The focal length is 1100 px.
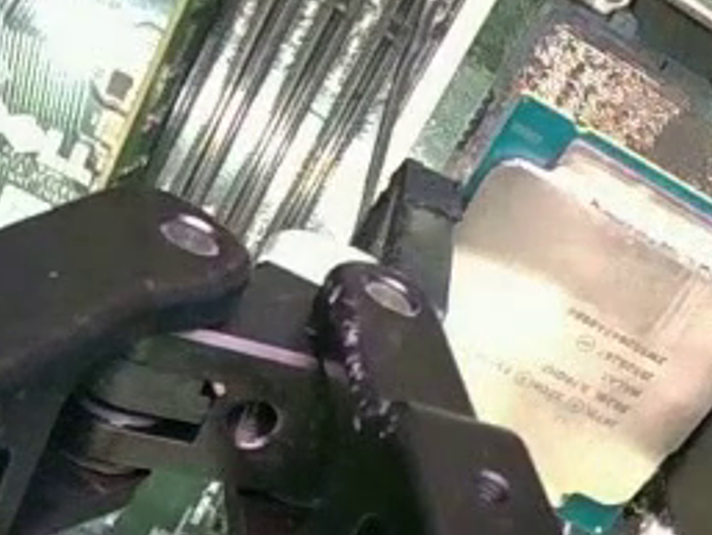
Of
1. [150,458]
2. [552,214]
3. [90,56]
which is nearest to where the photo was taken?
[150,458]

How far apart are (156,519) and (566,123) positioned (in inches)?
7.04

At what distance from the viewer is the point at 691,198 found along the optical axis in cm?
14.1

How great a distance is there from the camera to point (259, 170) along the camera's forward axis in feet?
0.761

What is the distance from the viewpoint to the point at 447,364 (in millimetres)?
108

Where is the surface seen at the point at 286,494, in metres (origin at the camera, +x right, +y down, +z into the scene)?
(-0.007, 0.023, 0.111)

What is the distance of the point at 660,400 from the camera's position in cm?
14.8

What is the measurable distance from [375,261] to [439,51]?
94mm

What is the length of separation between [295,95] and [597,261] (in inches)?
3.91

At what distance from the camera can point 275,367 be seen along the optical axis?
105 mm

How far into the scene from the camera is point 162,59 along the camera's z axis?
0.194 meters

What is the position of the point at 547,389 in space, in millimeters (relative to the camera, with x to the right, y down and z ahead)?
(26, 17, 149)

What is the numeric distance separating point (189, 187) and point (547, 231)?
0.367ft

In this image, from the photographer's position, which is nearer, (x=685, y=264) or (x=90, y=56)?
(x=685, y=264)

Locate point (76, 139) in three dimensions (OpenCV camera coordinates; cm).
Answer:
(-5.6, -2.6, 23.8)

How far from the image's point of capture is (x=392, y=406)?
9.4 cm

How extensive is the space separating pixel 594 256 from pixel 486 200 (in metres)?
0.016

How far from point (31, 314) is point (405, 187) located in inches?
2.50

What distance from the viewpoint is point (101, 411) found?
10.3cm

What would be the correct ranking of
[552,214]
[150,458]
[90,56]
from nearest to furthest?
[150,458] → [552,214] → [90,56]

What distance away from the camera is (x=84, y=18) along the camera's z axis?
0.746 feet

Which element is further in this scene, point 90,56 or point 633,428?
point 90,56
